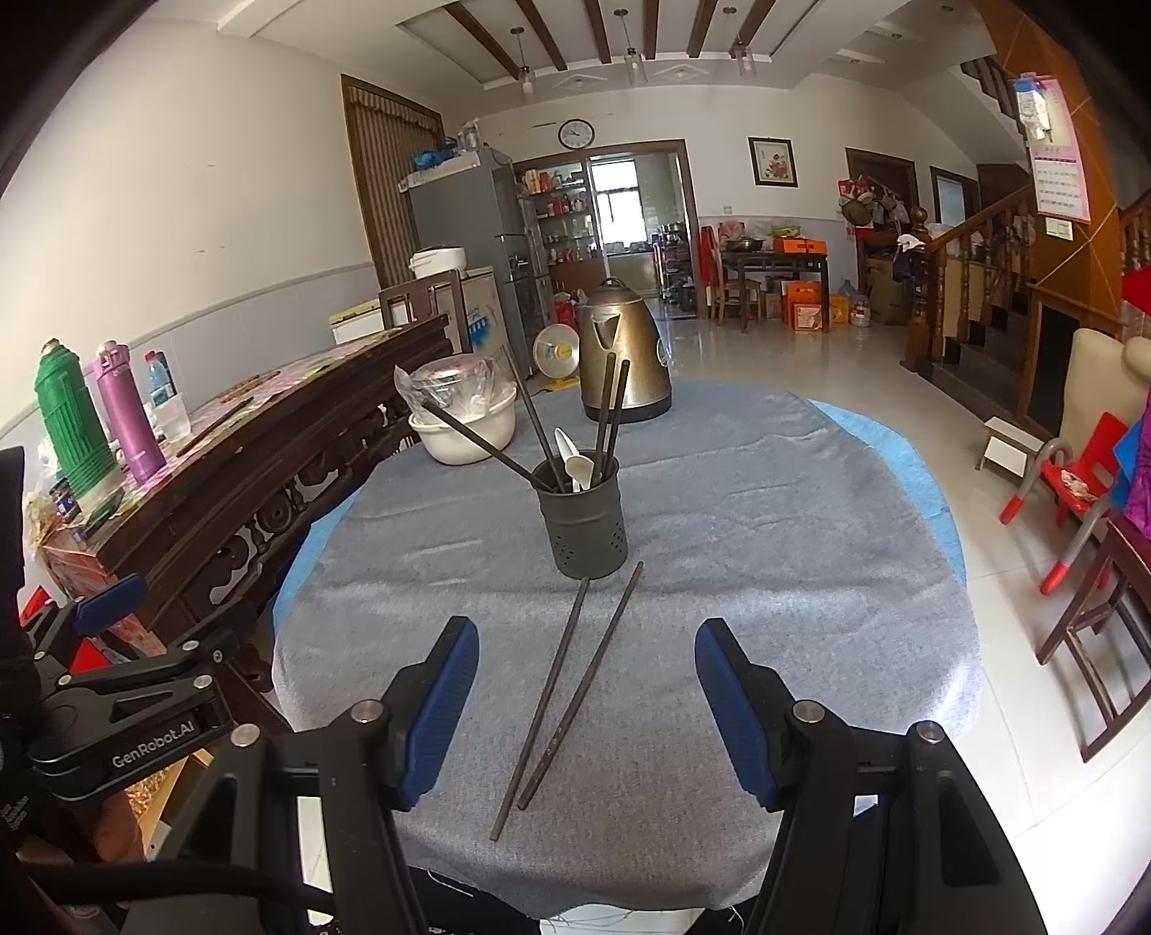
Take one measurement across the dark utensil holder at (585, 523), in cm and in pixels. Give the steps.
Real size ≈ 7.0 cm
Edge pixels: (548, 533), (622, 513)
Size in pixels = sqrt((622 - 548)^2 + (533 - 513)^2) = 77 px
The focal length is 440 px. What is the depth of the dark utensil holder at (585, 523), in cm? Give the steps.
Distance from the camera = focal length * real size / size in pixels = 440 * 7.0 / 77 = 40.0 cm
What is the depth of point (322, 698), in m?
0.329
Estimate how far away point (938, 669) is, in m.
0.246
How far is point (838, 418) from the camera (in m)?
0.618
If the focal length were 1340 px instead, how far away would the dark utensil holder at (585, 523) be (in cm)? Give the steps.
Distance from the camera = focal length * real size / size in pixels = 1340 * 7.0 / 77 = 121.8 cm
